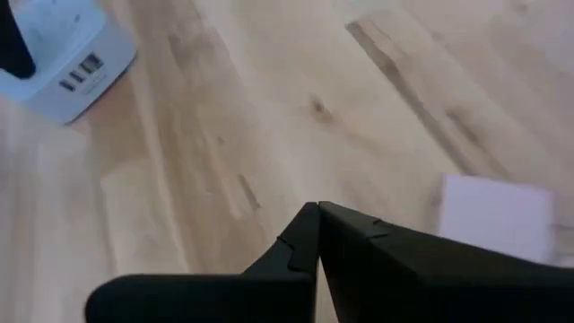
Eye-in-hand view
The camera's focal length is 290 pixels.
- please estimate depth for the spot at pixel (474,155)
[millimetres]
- About 167 millimetres.
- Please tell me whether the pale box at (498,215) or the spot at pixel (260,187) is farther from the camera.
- The spot at pixel (260,187).
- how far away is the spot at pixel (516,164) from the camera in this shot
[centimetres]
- About 16 centimetres.
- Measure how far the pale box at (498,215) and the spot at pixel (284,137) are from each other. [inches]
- About 5 inches.
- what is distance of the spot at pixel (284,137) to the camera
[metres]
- About 0.20 metres.
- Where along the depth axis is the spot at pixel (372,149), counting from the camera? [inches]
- About 7 inches.
